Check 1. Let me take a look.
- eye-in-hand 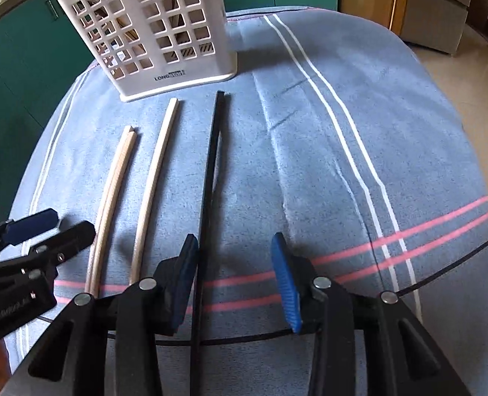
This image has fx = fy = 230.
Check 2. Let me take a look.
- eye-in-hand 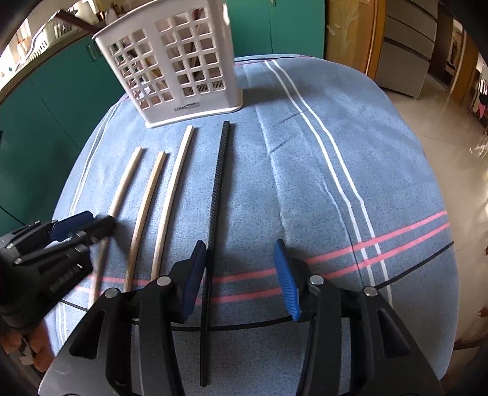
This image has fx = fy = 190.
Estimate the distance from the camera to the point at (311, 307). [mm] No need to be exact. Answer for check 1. roughly 74 millimeters
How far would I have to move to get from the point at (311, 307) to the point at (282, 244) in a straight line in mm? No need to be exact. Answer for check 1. roughly 41 millimeters
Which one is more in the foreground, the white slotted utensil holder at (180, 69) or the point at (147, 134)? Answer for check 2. the white slotted utensil holder at (180, 69)
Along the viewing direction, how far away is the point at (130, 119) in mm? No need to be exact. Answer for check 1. roughly 205 millimeters
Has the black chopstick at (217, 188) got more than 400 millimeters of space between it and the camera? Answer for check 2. no
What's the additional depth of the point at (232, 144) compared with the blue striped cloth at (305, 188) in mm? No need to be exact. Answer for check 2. roughly 35 millimeters
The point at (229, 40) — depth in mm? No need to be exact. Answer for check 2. roughly 138 millimeters
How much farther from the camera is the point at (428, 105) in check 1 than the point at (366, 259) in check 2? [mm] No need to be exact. 51 millimeters
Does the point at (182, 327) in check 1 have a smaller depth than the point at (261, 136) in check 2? yes
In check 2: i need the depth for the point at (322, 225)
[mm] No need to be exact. roughly 132 millimeters
